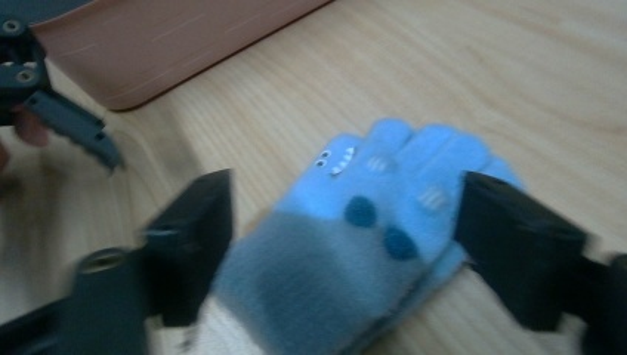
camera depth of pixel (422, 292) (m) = 0.13
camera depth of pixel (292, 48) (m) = 0.24
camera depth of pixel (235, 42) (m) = 0.24
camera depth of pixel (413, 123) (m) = 0.18
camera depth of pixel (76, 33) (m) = 0.18
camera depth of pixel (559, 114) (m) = 0.17
